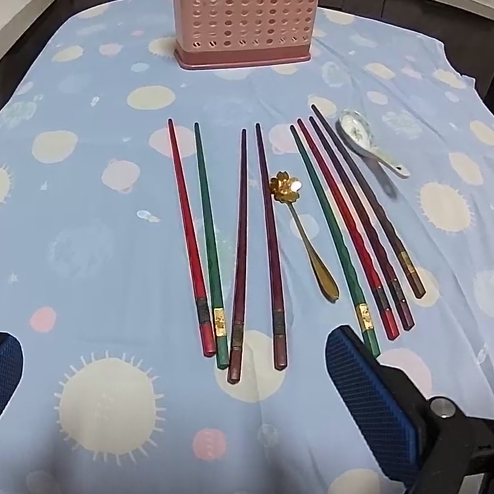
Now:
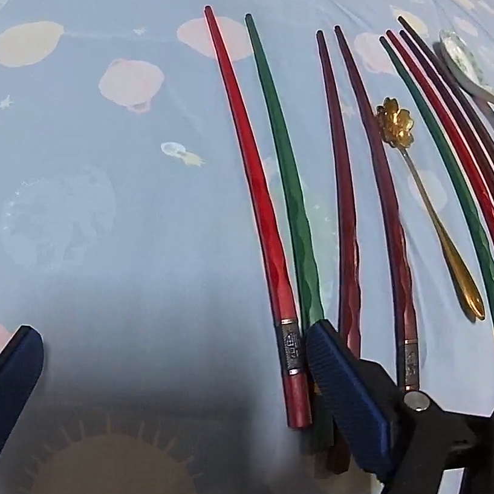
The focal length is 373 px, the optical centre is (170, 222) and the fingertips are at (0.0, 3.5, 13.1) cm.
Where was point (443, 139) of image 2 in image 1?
[323, 193]
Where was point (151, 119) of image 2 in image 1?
[132, 197]
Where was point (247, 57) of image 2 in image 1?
[191, 155]
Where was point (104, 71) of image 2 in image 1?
[105, 167]
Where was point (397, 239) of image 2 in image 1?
[274, 257]
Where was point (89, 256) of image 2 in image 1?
[98, 270]
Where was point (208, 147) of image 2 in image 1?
[164, 212]
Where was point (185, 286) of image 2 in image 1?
[150, 284]
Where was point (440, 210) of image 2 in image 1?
[312, 237]
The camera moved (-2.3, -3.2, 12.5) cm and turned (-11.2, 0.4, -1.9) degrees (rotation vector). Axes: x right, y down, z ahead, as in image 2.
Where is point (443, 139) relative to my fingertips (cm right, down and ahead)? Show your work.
Match in image 1: (323, 193)
Lens distortion: too large to triangulate
Estimated depth ≈ 16.5 cm
Right of the camera ≈ 15.4 cm
Down from the camera ≈ -4.7 cm
Offset = (right, down, depth) − fingertips = (15.4, -4.7, 16.5) − (0.0, 3.5, 13.1) = (15.4, -8.2, 3.4) cm
Between the fingers? no
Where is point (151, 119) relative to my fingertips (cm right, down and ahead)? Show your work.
Match in image 1: (132, 197)
Lens distortion: small
Corrected for the turn = (132, 197) rotated by (11.2, -0.4, 1.9) degrees = (130, 120)
Shift in x = 130 − 151 = -21 px
Pixels from centre = 130 − 170 = -40 px
Depth = (focal length × move right − pixels from centre × move ahead) ÷ shift = (373 × (-2.3) − (-40) × 12.5) ÷ (-21) = (-857.9 − (-500)) ÷ (-21) = -357.9 ÷ (-21) = 17.0 cm
Right of the camera = (x − centre x) × depth ÷ focal length = (151 − 170) × 17.0 ÷ 373 = -0.9 cm
Down from the camera = (y − centre y) × depth ÷ focal length = (119 − 222) × 17.0 ÷ 373 = -4.7 cm
Offset = (right, down, depth) − fingertips = (-0.9, -4.7, 17.0) − (0.0, 3.5, 13.1) = (-0.9, -8.2, 3.9) cm
Between the fingers? no
